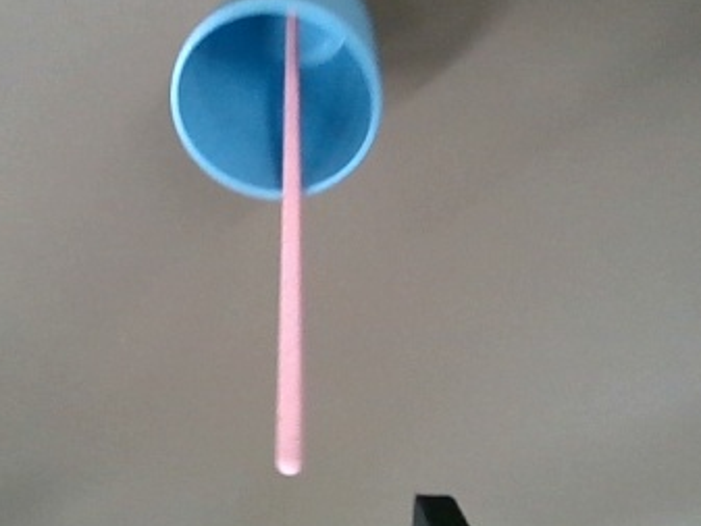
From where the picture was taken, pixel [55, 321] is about 48.7 cm away.
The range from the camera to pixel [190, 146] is 29.6 cm.
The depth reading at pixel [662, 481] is 54.4 cm.
